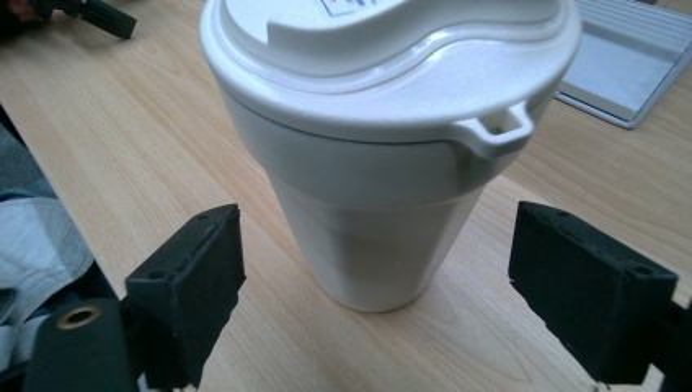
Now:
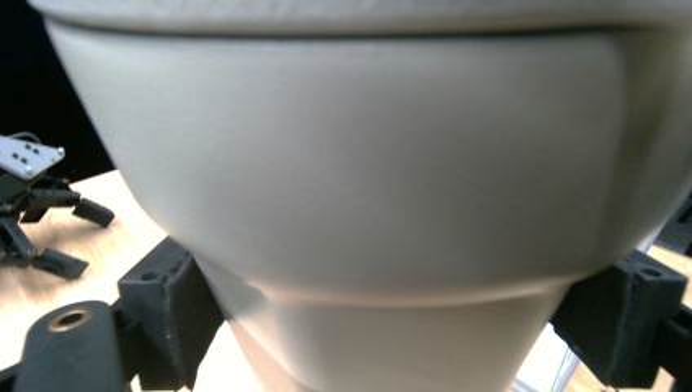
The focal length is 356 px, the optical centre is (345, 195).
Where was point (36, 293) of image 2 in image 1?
[94, 51]
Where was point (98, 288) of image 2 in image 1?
[157, 46]
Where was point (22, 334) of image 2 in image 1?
[98, 81]
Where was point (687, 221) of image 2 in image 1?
out of view
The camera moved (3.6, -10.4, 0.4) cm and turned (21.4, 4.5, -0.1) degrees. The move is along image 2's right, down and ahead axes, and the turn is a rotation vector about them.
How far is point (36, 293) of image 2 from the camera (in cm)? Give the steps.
Same point in image 1: (94, 51)
Lens distortion: small
Corrected for the turn = (94, 51) rotated by (-21.4, -4.5, 0.1) degrees = (71, 187)
Shift in y = 187 - 293 = -106 px
Pixels from centre = 187 - 195 = -8 px
Depth = (focal length · move down - pixels from centre · move ahead) / shift = (356 · (-10.4) - (-8) · 0.4) / (-106) = (-3702.4 - (-3.2)) / (-106) = -3699.2 / (-106) = 34.9 cm
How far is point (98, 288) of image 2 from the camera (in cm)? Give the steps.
Same point in image 1: (157, 46)
Lens distortion: small
Corrected for the turn = (157, 46) rotated by (-21.4, -4.5, 0.1) degrees = (137, 183)
Shift in y = 183 - 288 = -105 px
Pixels from centre = 183 - 195 = -12 px
Depth = (focal length · move down - pixels from centre · move ahead) / shift = (356 · (-10.4) - (-12) · 0.4) / (-105) = (-3702.4 - (-4.8)) / (-105) = -3697.6 / (-105) = 35.2 cm
